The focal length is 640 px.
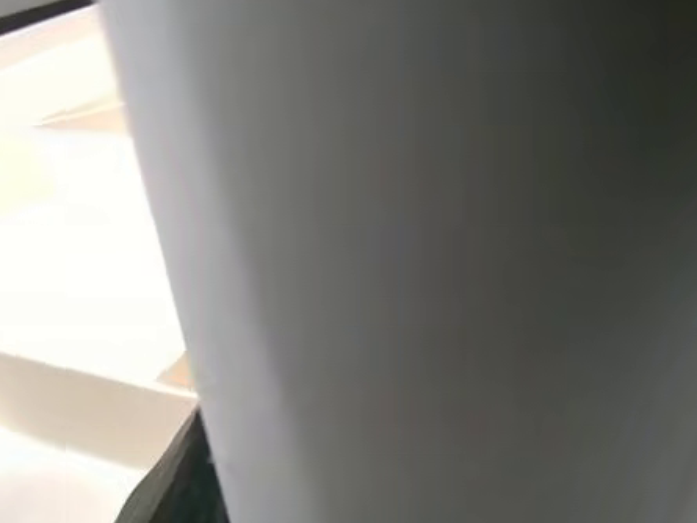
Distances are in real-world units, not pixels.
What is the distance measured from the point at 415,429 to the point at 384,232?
0.018 metres

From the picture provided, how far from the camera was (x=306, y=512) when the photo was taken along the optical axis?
6.1 centimetres

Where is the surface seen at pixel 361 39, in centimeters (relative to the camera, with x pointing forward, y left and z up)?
(4.3, -0.1, 1.5)

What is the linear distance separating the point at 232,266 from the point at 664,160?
0.114 feet

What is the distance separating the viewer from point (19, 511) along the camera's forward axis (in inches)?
6.44

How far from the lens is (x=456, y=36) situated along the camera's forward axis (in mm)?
42

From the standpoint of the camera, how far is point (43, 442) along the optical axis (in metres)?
0.180

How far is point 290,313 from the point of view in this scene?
5.4cm

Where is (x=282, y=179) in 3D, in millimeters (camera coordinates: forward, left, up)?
(49, 5, 6)

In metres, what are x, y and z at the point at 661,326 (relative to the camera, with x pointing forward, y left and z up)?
(0.048, -0.024, -0.005)

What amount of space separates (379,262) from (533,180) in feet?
0.042

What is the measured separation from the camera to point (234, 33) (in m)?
0.046

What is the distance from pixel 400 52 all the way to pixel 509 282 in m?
0.018

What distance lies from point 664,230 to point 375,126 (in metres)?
0.022

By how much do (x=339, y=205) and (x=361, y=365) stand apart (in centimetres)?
1.4

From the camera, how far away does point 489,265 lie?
0.154 feet

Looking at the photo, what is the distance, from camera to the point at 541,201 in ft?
0.146

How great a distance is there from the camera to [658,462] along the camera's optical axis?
55 millimetres
